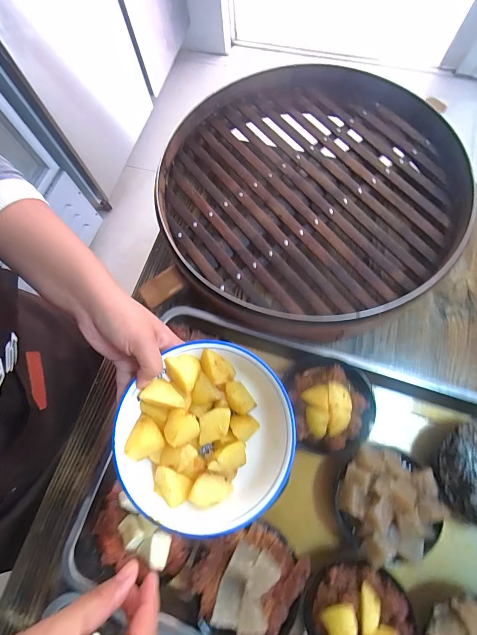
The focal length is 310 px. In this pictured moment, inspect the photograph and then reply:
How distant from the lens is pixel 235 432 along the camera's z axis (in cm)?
29.6

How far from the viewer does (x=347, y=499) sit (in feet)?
1.315

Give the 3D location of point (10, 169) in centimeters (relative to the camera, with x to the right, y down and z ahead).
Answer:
(-22.6, -14.7, 30.6)

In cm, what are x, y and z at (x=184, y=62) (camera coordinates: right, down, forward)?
(-35.0, -167.5, 201.3)

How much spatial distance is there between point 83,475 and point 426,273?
61.1 cm

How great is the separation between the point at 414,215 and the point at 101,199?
1312 mm

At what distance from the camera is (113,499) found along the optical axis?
0.418m

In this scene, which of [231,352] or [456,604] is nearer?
[231,352]

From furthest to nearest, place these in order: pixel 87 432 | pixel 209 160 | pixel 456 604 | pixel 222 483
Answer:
pixel 209 160 → pixel 87 432 → pixel 456 604 → pixel 222 483

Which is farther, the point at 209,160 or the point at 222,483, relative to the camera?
the point at 209,160

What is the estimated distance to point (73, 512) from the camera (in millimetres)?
464

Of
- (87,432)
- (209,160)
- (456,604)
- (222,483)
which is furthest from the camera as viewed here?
(209,160)

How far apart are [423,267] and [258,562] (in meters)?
0.465

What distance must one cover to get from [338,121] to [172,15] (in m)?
1.604

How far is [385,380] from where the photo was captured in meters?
0.461

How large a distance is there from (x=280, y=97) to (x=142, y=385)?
609 millimetres

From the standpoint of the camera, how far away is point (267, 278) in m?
0.497

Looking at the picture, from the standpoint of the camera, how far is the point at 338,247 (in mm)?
509

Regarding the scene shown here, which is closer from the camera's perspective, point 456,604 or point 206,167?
point 456,604

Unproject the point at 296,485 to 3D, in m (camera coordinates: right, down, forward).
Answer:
(0.088, 0.253, 0.471)

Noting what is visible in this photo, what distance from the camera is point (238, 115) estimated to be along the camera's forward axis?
61.9 cm

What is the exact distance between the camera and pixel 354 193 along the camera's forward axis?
52.8cm

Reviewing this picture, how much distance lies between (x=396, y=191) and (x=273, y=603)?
2.060 feet
